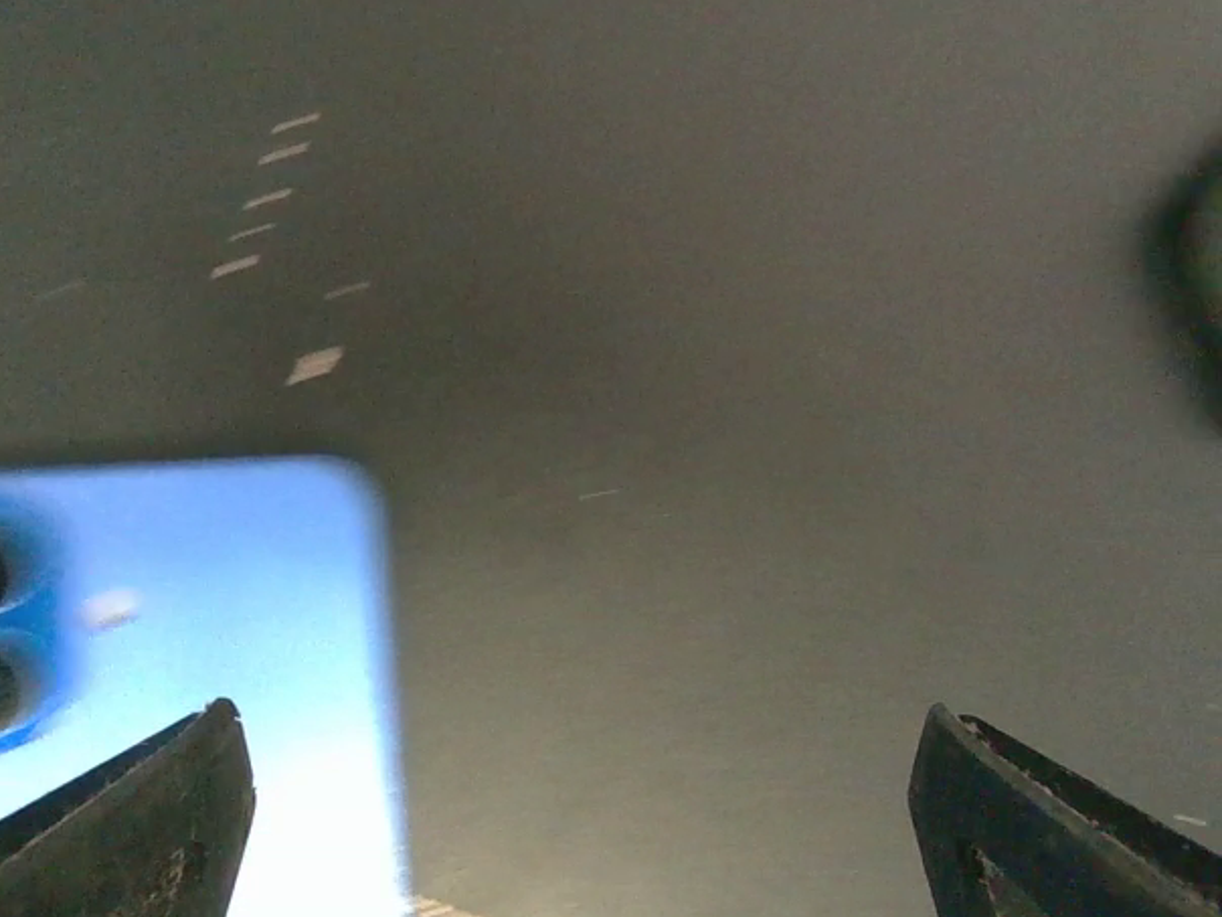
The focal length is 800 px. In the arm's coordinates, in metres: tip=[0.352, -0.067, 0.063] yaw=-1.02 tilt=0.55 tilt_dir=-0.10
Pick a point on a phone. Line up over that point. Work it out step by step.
Phone: at (110, 598)
Going straight down, the gripper lands at: (476, 654)
Gap right in the picture ~ -0.060 m
Gap up in the picture ~ 0.016 m
Picture right, in the arm's axes = (cos(yaw), sin(yaw)) = (cos(-1.02), sin(-1.02)) = (0.523, -0.852)
Picture up, in the arm's axes = (-sin(yaw), cos(yaw)) = (0.852, 0.523)
Move = gap right * picture right + gap up * picture up = -0.060 * (0.523, -0.852) + 0.016 * (0.852, 0.523) = (-0.018, 0.059) m
Target = tip + move = (0.352, -0.067) + (-0.018, 0.059) = (0.334, -0.008) m
Length of the move = sqrt((-0.018)**2 + 0.059**2) = 0.062 m
Lined up before moving (within 0.02 m)? 0.062 >= 0.02, so no
